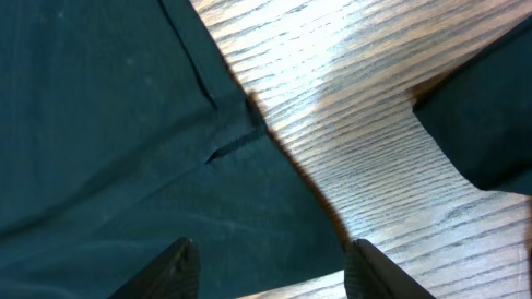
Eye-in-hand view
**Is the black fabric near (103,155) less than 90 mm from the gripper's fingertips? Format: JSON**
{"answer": false}

